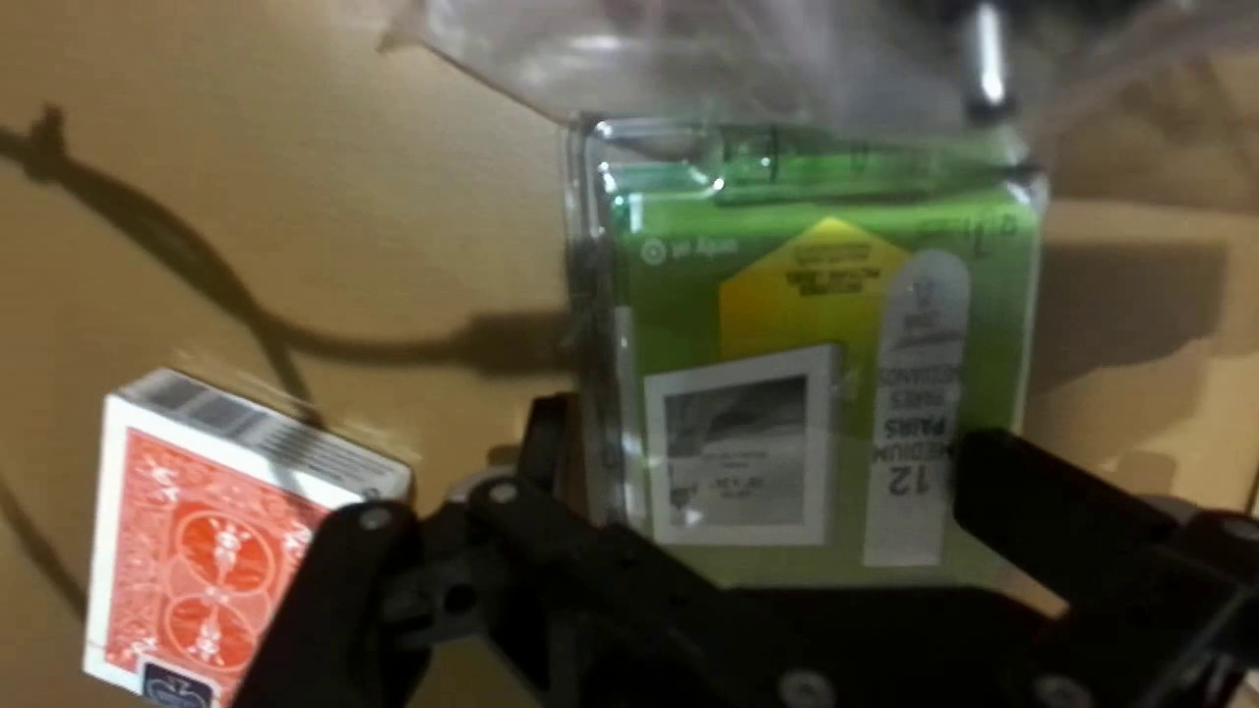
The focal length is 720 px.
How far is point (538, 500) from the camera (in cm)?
11.3
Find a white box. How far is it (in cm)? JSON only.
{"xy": [224, 478], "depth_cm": 16.9}
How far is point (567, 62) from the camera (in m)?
0.150
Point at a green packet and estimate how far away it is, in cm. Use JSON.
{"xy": [802, 264], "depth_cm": 13.7}
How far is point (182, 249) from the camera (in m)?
0.178
